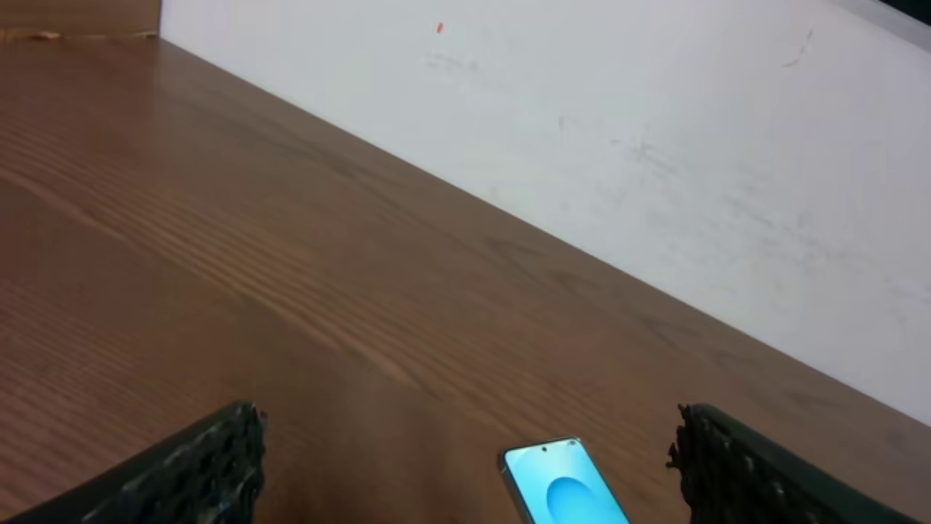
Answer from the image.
what depth is the phone located at 565,488 at
[centimetres]
Answer: 29.2 cm.
The phone located at 565,488 left of the gripper?
Answer: No.
Determine the vertical component, in the gripper camera image, of the phone located at 565,488's offset from the gripper's pointing line. [centimetres]
Answer: 18.2 cm down.
